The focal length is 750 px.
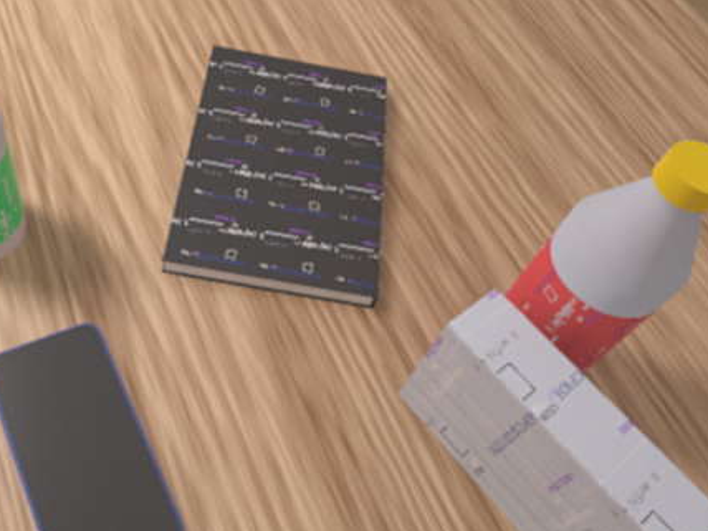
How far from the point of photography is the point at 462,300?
0.515m

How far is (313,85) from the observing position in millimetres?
573

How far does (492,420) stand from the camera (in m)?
0.404

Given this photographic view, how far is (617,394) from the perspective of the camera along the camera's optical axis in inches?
19.80

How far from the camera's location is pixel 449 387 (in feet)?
1.375

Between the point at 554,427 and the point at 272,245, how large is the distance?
207 mm

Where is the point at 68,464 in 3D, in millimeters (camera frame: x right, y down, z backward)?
(-152, 106, -388)

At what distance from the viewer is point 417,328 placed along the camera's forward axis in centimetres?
49.5

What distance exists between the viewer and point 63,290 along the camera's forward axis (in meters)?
0.449

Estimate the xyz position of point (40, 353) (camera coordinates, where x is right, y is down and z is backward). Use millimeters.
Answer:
(-181, 51, -416)

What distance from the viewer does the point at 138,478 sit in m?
0.393

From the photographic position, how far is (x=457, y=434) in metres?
0.436

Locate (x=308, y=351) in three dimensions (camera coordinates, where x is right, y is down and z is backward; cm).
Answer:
(-2.9, 5.4, -46.7)

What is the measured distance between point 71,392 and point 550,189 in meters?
0.378
